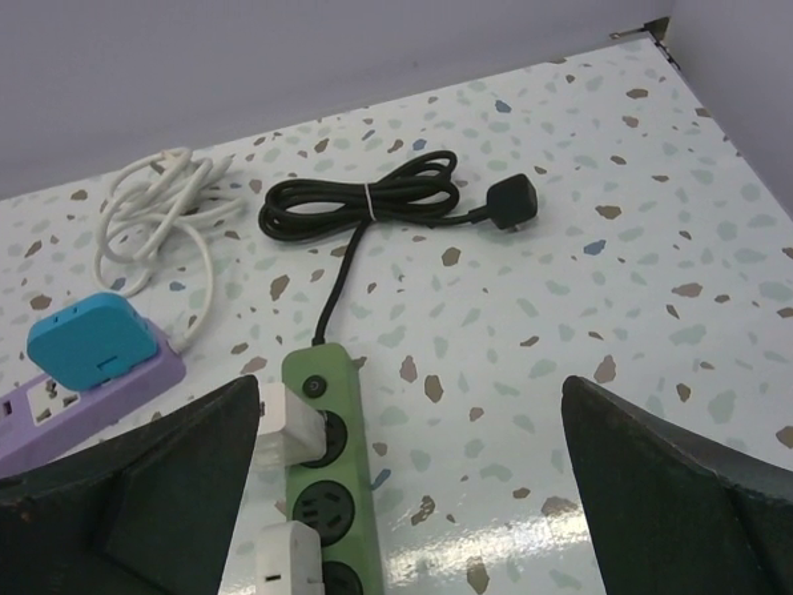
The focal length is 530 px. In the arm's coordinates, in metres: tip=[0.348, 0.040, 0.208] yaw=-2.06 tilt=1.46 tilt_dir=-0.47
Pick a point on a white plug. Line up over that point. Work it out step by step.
White plug: at (289, 573)
Going straight down, the gripper lands at: (464, 536)
Offset right in the picture ≈ -0.070 m
Offset up in the picture ≈ -0.032 m
Picture right, in the arm's axes = (cos(yaw), sin(yaw)) = (cos(-2.06), sin(-2.06)) = (-0.470, -0.883)
Picture up, in the arm's axes = (-sin(yaw), cos(yaw)) = (0.883, -0.470)
Move = offset right × picture right + offset up × picture up = -0.070 × (-0.470, -0.883) + (-0.032) × (0.883, -0.470) = (0.005, 0.077) m
Goal = tip + move = (0.348, 0.040) + (0.005, 0.077) = (0.353, 0.117) m
Distance to move = √(0.005² + 0.077²) = 0.077 m
Lined up before moving (within 0.02 m)? 0.077 ≥ 0.02, so no
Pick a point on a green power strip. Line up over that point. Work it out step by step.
Green power strip: at (321, 373)
Going straight down, the gripper lands at: (464, 536)
Offset right in the picture ≈ -0.086 m
Offset up in the picture ≈ 0.097 m
Picture right, in the arm's axes = (cos(yaw), sin(yaw)) = (cos(-2.06), sin(-2.06)) = (-0.470, -0.883)
Picture up, in the arm's axes = (-sin(yaw), cos(yaw)) = (0.883, -0.470)
Move = offset right × picture right + offset up × picture up = -0.086 × (-0.470, -0.883) + 0.097 × (0.883, -0.470) = (0.126, 0.030) m
Goal = tip + move = (0.348, 0.040) + (0.126, 0.030) = (0.474, 0.070) m
Distance to move = √(0.126² + 0.030²) = 0.130 m
Lined up before moving (within 0.02 m)? 0.130 ≥ 0.02, so no
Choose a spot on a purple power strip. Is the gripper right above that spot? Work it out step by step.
Purple power strip: at (25, 429)
Going straight down, the gripper lands at: (464, 536)
Offset right in the picture ≈ -0.293 m
Offset up in the picture ≈ 0.069 m
Picture right, in the arm's axes = (cos(yaw), sin(yaw)) = (cos(-2.06), sin(-2.06)) = (-0.470, -0.883)
Picture up, in the arm's axes = (-sin(yaw), cos(yaw)) = (0.883, -0.470)
Move = offset right × picture right + offset up × picture up = -0.293 × (-0.470, -0.883) + 0.069 × (0.883, -0.470) = (0.199, 0.226) m
Goal = tip + move = (0.348, 0.040) + (0.199, 0.226) = (0.547, 0.266) m
Distance to move = √(0.199² + 0.226²) = 0.301 m
Lined up (within 0.02 m)? 0.301 ≥ 0.02, so no
